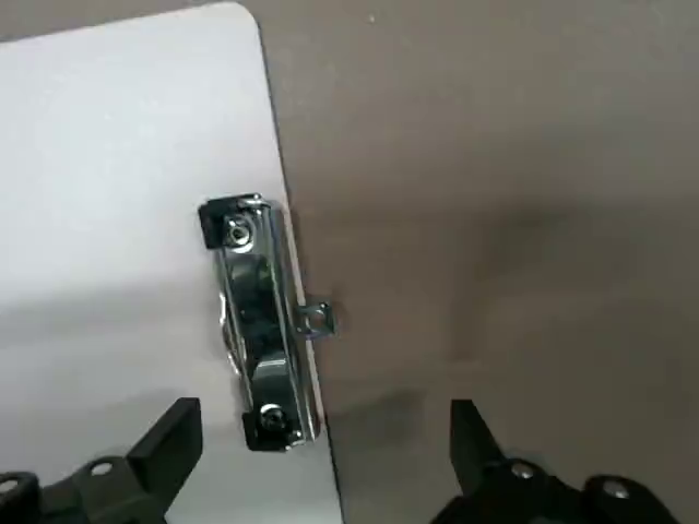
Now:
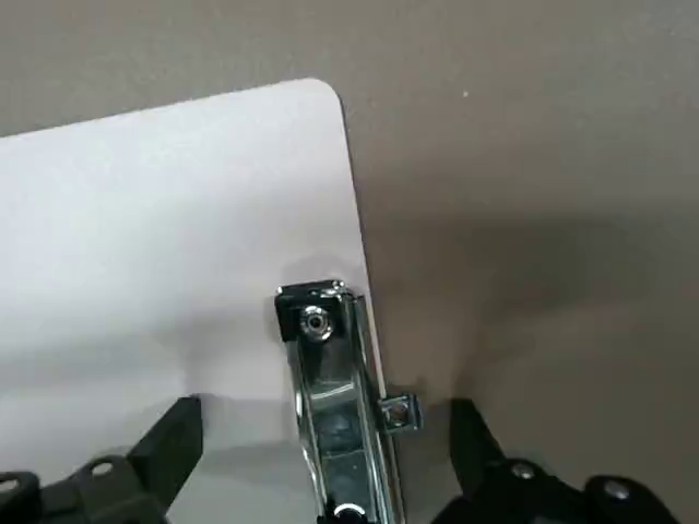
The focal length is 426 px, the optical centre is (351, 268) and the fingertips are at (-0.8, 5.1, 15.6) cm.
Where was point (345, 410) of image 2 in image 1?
[262, 303]
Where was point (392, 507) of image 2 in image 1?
[309, 408]
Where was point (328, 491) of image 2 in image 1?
[254, 394]
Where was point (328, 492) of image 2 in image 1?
[254, 395]
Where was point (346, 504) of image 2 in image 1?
[270, 405]
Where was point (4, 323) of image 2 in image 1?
out of view
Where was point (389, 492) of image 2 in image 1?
[307, 393]
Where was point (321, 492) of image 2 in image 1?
[247, 392]
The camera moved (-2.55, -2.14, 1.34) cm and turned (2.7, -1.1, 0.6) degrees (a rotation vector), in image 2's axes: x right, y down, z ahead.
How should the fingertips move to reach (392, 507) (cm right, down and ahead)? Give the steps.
Match in image 1: (309, 408)
Lens distortion: small
Corrected for the turn = (309, 408) rotated by (-2.7, 1.1, -0.6) degrees = (318, 431)
Shift in y = 431 − 507 = -76 px
Pixels from centre = 431 − 268 = 163 px
Depth = (focal length × move down − pixels from centre × move ahead) ÷ shift = (426 × (-2.14) − 163 × 1.34) ÷ (-76) = (-911.64 − 218.42) ÷ (-76) = -1130.06 ÷ (-76) = 14.9 cm
Right of the camera ≈ 1.5 cm
Down from the camera ≈ 8.5 cm
Offset = (right, down, depth) − fingertips = (1.5, 8.5, 14.9) − (-0.8, 5.1, 15.6) = (2.3, 3.4, -0.7) cm
Between the fingers? no
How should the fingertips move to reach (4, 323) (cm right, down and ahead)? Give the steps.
Match in image 1: out of view, so can't triangulate
Depth ≈ 14.7 cm
Right of the camera = (x − centre x) × depth ÷ focal length = (4 − 351) × 14.7 ÷ 426 = -12.0 cm
Down from the camera = (y − centre y) × depth ÷ focal length = (323 − 268) × 14.7 ÷ 426 = 1.9 cm
Offset = (right, down, depth) − fingertips = (-12.0, 1.9, 14.7) − (-0.8, 5.1, 15.6) = (-11.2, -3.2, -0.9) cm
Between the fingers? no
